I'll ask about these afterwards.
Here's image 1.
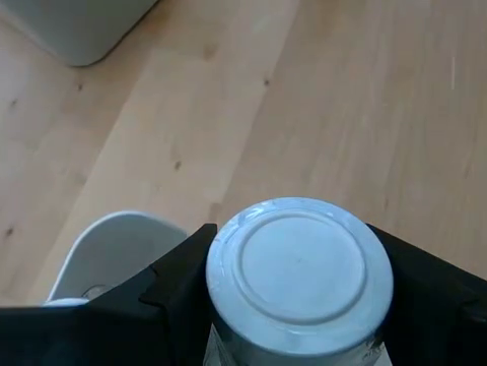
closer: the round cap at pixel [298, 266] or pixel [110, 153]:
The round cap at pixel [298, 266].
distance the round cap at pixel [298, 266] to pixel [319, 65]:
19.4 centimetres.
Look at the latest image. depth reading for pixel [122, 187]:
21.8 centimetres.
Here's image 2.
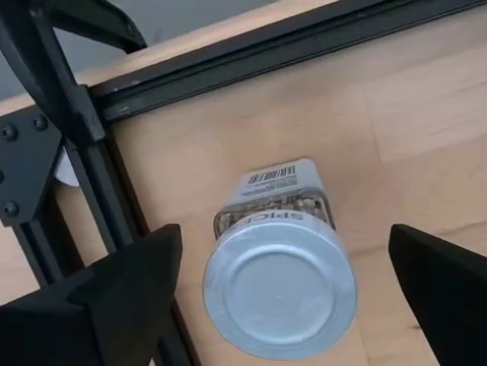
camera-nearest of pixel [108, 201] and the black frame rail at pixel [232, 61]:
The black frame rail at pixel [232, 61].
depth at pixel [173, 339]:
20.9 centimetres.
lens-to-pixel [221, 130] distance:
18.6 centimetres.
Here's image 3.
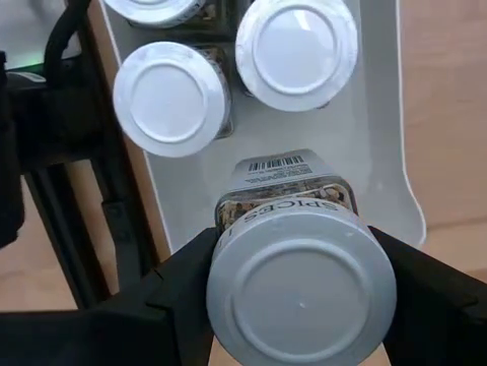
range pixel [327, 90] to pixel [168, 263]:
8.8 centimetres.
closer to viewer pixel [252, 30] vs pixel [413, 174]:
Pixel [252, 30].
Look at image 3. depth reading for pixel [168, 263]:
7.7 centimetres.
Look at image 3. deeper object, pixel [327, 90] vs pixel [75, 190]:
Pixel [75, 190].
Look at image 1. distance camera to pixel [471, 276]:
6.7 centimetres.
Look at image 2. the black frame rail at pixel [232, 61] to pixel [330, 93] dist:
5.4 centimetres.
